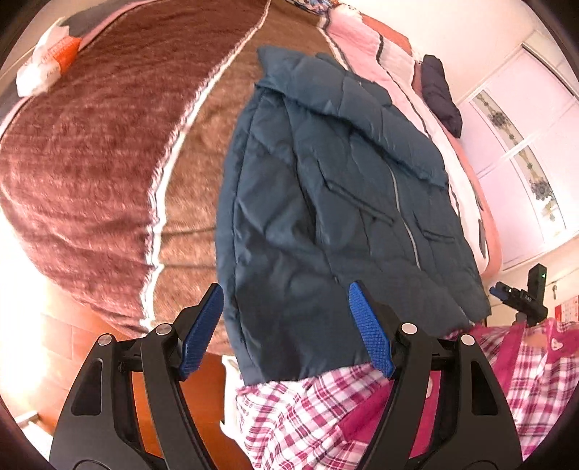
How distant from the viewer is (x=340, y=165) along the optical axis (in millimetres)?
268

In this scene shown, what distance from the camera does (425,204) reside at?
1.193 ft

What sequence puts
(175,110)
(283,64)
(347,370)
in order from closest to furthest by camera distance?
(347,370) < (175,110) < (283,64)

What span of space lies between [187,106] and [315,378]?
1.095ft

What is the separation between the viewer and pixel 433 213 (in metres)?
0.367

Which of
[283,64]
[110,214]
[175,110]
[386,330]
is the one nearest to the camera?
[386,330]

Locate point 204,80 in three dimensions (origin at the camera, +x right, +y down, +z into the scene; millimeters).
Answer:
(-124, -232, 265)

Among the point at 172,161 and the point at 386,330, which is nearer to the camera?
the point at 386,330

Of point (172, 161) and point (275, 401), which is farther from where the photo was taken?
point (172, 161)

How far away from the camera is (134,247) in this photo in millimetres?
218

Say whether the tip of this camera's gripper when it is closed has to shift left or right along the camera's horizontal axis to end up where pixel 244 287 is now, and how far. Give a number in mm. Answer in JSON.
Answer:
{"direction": "left", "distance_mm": 28}

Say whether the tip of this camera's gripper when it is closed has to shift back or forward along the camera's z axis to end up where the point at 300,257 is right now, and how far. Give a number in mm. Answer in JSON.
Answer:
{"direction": "forward", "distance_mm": 32}

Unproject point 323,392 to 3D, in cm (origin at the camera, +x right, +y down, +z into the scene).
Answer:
(2.7, 11.8, 13.0)

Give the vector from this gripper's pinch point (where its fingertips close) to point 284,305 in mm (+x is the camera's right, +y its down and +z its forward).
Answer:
(-1, 15, 13)

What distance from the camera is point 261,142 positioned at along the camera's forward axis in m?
0.221

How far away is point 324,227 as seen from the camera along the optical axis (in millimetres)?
191

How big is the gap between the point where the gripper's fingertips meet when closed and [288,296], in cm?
1.8

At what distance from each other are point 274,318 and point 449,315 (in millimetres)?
181

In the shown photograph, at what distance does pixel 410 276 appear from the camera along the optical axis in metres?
0.196

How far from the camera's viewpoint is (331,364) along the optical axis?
130mm

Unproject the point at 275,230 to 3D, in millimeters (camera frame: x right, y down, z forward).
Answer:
(-8, -1, 169)

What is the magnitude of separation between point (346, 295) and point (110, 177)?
258 mm

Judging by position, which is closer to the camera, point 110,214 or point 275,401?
point 275,401

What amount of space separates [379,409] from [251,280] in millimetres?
131

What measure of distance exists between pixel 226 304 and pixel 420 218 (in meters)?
0.342

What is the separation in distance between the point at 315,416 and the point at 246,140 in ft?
0.840

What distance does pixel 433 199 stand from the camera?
392mm
